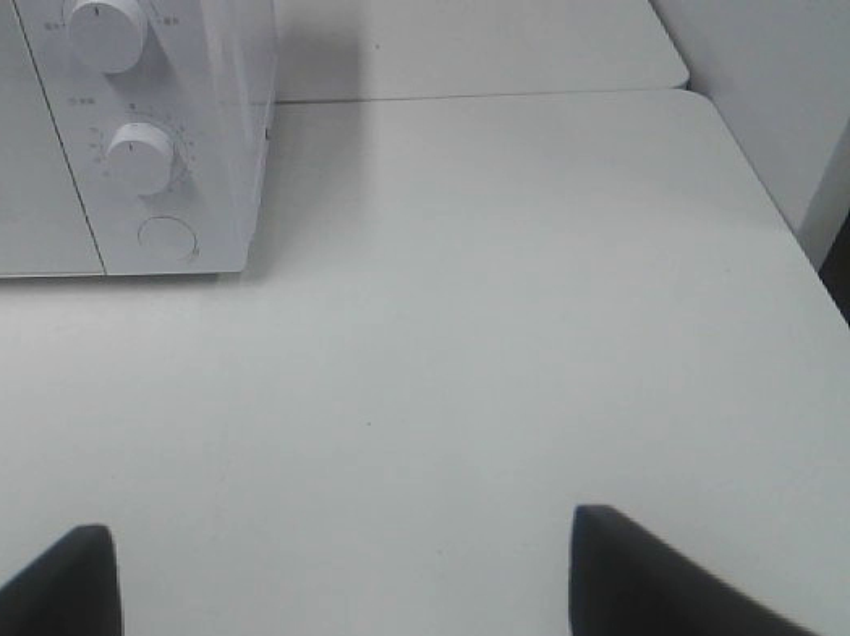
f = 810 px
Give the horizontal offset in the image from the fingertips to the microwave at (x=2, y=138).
It comes to 174 mm left.

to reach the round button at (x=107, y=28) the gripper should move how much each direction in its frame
Shift 101 mm left, 81 mm up and 322 mm forward.

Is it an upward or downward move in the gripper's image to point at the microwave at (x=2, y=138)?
The gripper should go up.

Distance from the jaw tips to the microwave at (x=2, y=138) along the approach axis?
365 mm.

